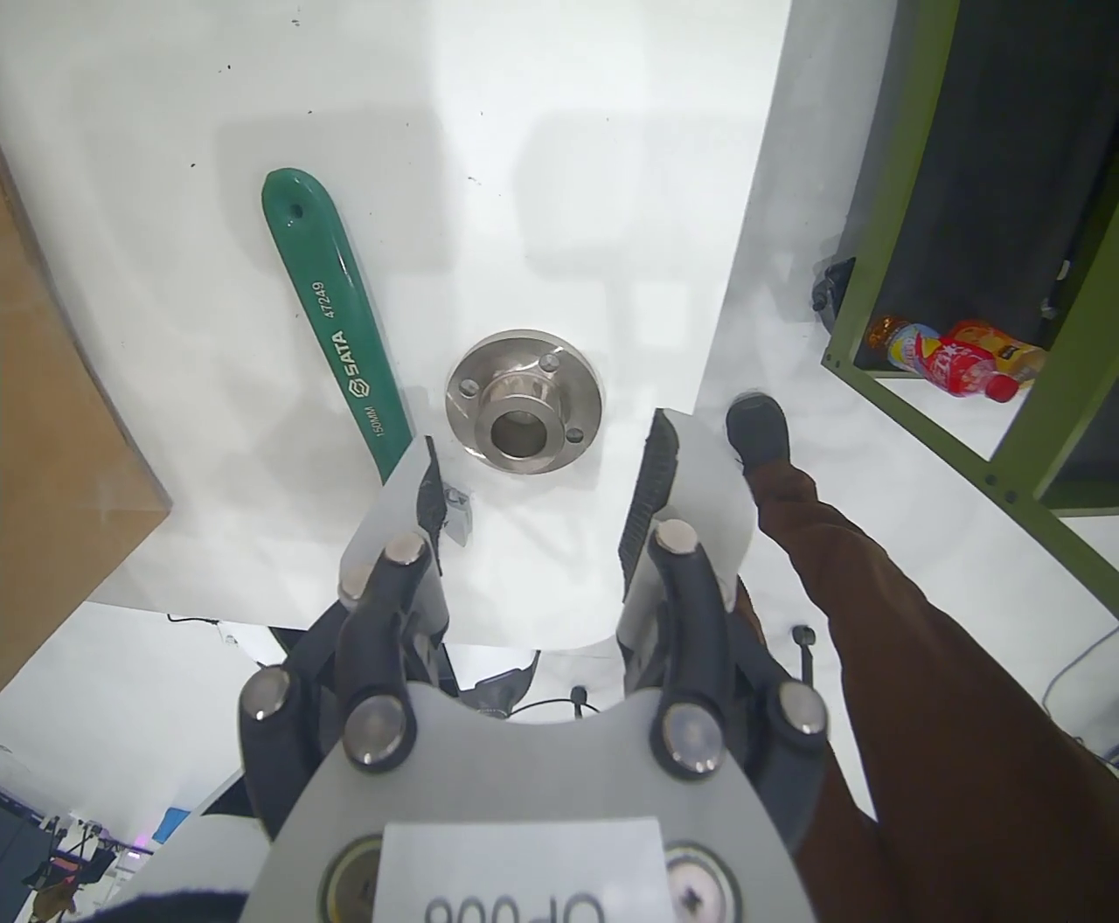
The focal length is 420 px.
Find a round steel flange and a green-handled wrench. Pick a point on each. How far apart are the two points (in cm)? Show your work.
Round steel flange: pixel (524, 399), depth ≈ 13.8 cm
Green-handled wrench: pixel (335, 325), depth ≈ 13.6 cm
Gap across the image ≈ 6.6 cm
Depth gap = 13.8 − 13.6 = 0.2 cm
Distance = √(gap across the image² + depth gap²) = √(6.6² + 0.2²) = 6.6 cm
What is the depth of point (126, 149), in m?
0.116
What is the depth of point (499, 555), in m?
0.204
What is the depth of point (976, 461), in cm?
39.3
